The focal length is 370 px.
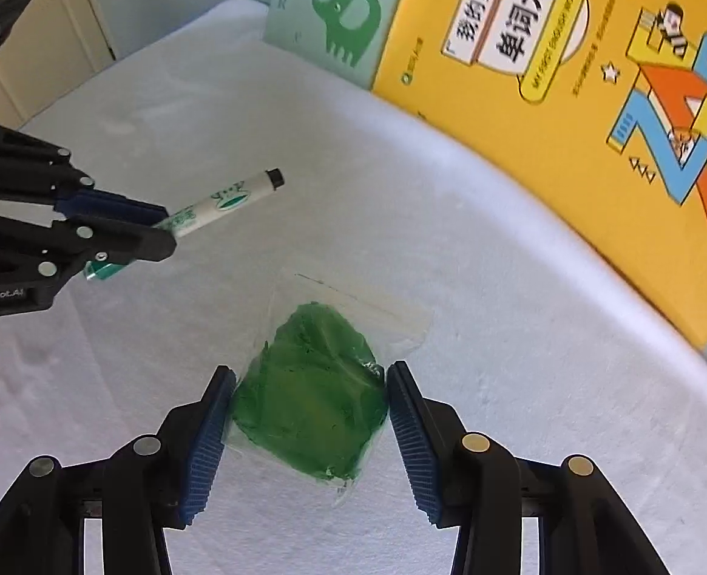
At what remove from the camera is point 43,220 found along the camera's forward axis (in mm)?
226

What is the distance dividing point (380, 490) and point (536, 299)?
0.13 metres

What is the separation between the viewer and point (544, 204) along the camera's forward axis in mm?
225

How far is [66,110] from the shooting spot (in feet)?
1.02

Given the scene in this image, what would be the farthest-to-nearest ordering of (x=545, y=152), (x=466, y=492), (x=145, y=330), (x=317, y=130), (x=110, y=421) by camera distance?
(x=317, y=130), (x=545, y=152), (x=145, y=330), (x=110, y=421), (x=466, y=492)

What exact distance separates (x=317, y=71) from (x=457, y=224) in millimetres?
200

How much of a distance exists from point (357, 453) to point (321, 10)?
0.36 m

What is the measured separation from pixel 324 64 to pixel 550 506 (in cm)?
36.4

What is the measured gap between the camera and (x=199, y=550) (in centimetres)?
13.3

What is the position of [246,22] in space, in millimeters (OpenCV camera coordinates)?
(-128, -343, 378)

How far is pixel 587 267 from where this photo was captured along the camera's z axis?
0.669 ft

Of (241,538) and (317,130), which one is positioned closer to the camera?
(241,538)

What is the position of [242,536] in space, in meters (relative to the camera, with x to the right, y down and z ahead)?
(-0.048, 0.116, 0.139)

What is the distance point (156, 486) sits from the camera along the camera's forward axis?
0.06 meters

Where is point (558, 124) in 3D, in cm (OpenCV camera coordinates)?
(13.8, -10.5, 20.2)

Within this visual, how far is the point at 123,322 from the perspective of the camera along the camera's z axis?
0.19m

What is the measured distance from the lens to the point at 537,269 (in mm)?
208

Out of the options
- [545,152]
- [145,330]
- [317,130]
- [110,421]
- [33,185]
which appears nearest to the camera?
[33,185]

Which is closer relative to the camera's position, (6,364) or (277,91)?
(6,364)

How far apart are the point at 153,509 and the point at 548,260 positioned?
231 millimetres

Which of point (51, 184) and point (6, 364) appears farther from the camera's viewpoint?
point (6, 364)

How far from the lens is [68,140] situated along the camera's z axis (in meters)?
0.28

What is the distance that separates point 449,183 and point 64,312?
0.889 feet
